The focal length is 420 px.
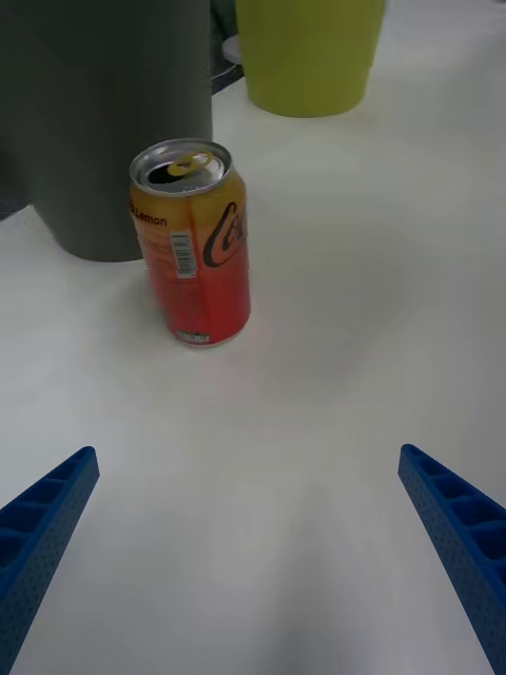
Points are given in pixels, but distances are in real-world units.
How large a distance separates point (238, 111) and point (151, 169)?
0.38 m

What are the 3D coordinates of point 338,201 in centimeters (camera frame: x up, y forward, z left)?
(13.3, 39.8, -8.4)

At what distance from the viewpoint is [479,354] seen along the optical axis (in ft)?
0.91

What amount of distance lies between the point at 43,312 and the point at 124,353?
0.281ft

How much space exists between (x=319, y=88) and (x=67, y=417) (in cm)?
45.8

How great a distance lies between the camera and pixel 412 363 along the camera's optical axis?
275 millimetres

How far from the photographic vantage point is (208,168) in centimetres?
21.4

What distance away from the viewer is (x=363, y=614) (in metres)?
0.19

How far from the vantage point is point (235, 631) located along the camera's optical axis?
7.37 inches

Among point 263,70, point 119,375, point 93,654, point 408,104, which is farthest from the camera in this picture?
point 408,104

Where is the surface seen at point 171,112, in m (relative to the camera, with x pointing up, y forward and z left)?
(0.155, 0.280, 0.054)

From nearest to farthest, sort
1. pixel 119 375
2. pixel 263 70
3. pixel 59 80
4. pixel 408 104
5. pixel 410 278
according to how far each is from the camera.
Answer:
pixel 59 80 < pixel 119 375 < pixel 410 278 < pixel 263 70 < pixel 408 104

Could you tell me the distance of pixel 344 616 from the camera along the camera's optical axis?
7.42 inches

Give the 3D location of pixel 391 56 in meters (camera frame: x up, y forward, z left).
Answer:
(0.430, 0.623, -0.213)

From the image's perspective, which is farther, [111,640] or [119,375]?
[119,375]

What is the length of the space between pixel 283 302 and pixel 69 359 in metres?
0.16

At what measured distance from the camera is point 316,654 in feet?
0.59

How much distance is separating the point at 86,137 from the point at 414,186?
12.08 inches

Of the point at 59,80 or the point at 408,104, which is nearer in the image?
the point at 59,80

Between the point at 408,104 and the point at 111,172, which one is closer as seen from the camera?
the point at 111,172

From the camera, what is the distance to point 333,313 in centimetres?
30.7

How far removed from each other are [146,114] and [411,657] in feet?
1.08

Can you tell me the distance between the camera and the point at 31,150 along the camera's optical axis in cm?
27.0
